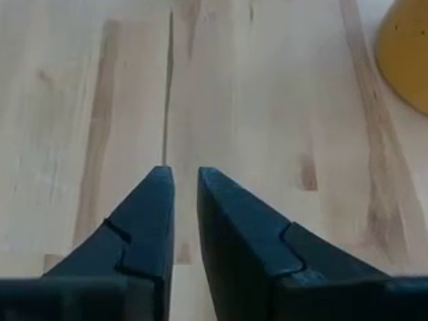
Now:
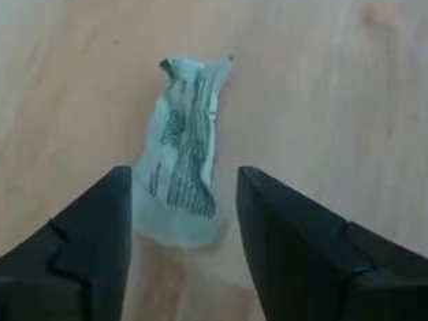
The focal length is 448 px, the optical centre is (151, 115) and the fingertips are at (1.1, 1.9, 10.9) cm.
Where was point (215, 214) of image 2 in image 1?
out of view
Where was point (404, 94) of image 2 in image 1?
[57, 109]
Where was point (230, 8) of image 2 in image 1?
out of view
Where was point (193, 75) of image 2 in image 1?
out of view
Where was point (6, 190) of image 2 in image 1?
out of view
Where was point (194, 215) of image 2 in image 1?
out of view
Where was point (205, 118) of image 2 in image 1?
out of view
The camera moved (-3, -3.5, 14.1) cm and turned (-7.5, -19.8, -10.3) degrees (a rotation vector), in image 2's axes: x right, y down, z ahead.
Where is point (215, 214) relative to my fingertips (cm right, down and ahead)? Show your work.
Same point in image 1: out of view, so can't triangulate
Estimated depth ≈ 11.7 cm
Right of the camera = (x - centre x) × depth / focal length = (215 - 151) × 11.7 / 448 = 1.7 cm
Down from the camera = (y - centre y) × depth / focal length = (214 - 115) × 11.7 / 448 = 2.6 cm
From the fingertips = (right, down, depth) - fingertips = (1.7, 2.6, 11.7) - (1.1, 1.9, 10.9) = (0.6, 0.7, 0.8) cm
Would the fingertips close on that exact spot? yes
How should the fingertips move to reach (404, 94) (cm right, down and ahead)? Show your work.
Same point in image 1: (57, 109)
Lens distortion: small
Without the rotation = (57, 109) rotated by (7.5, 19.8, 10.3) degrees = (221, 47)
Shift in x = 221 - 404 = -183 px
Pixels from centre = 221 - 151 = 70 px
Depth = (focal length × move right - pixels from centre × move ahead) / shift = (448 × (-3) - 70 × 14.1) / (-183) = (-1344 - 987) / (-183) = -2331 / (-183) = 12.7 cm
Right of the camera = (x - centre x) × depth / focal length = (404 - 151) × 12.7 / 448 = 7.2 cm
Down from the camera = (y - centre y) × depth / focal length = (94 - 115) × 12.7 / 448 = -0.6 cm
From the fingertips = (right, down, depth) - fingertips = (7.2, -0.6, 12.7) - (1.1, 1.9, 10.9) = (6.1, -2.5, 1.8) cm
Would the fingertips close on that exact spot? no
